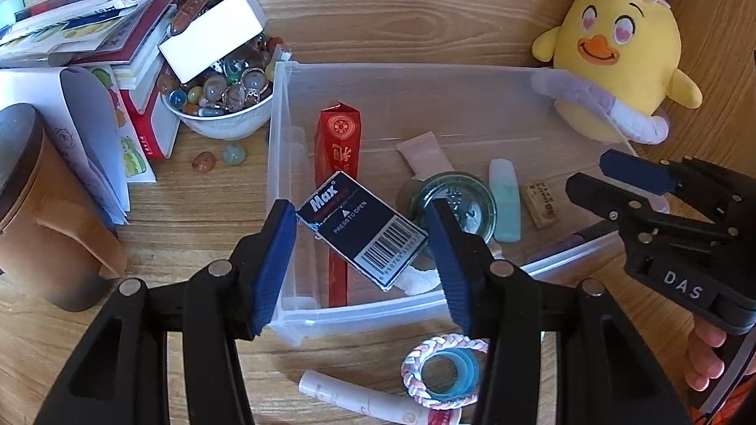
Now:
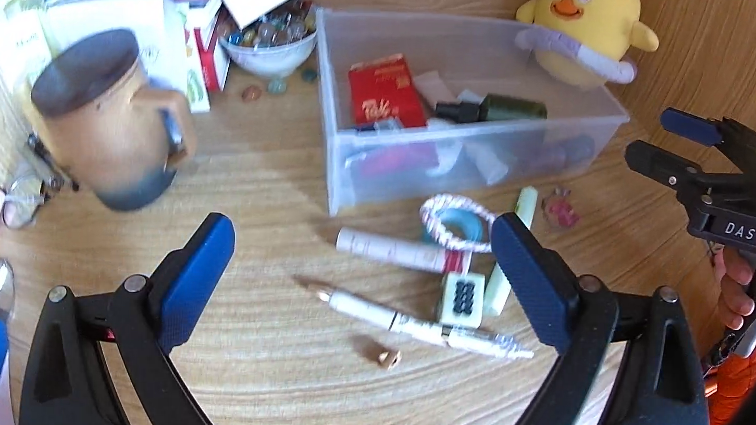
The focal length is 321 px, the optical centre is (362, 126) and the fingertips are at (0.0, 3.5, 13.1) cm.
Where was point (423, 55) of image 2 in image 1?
[415, 113]
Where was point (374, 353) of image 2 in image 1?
out of view
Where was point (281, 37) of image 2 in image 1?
[231, 98]
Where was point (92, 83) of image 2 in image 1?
out of view
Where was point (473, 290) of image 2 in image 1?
out of view
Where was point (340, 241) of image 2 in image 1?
[303, 386]
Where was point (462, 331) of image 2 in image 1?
out of view
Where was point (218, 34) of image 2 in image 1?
[158, 89]
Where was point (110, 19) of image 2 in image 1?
[16, 93]
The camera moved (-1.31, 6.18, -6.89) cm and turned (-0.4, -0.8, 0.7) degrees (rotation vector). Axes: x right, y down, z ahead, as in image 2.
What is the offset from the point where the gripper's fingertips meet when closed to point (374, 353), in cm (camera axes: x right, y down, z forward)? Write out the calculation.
In image 1: out of view, so can't triangulate
Depth ≈ 15.0 cm
Right of the camera ≈ 0.7 cm
Down from the camera ≈ 13.0 cm
Offset = (right, down, depth) - fingertips = (0.7, 13.0, 15.0) - (0.0, 3.5, 13.1) = (0.7, 9.5, 1.9) cm
Would closing now pinch that exact spot? no
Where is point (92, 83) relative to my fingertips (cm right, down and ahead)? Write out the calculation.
In image 1: out of view, so can't triangulate
Depth ≈ 13.2 cm
Right of the camera ≈ -15.3 cm
Down from the camera ≈ -2.4 cm
Offset = (right, down, depth) - fingertips = (-15.3, -2.4, 13.2) - (0.0, 3.5, 13.1) = (-15.3, -5.9, 0.1) cm
Would closing now pinch that exact spot? no
